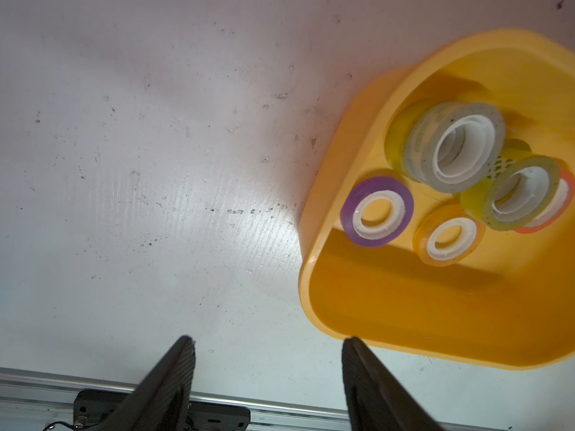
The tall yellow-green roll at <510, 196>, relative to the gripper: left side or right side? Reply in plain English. The lateral correction needed for the tall yellow-green roll at <510, 196> is to the right.
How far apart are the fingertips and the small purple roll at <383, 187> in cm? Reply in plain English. The distance separating the small purple roll at <383, 187> from the fingertips is 13.5 cm.
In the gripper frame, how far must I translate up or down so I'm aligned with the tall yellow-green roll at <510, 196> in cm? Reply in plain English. In the tool frame, the up-or-down offset from the tool line to the tall yellow-green roll at <510, 196> is 2.4 cm up.
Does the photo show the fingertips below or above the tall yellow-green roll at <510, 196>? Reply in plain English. The fingertips appear below the tall yellow-green roll at <510, 196> in the photo.
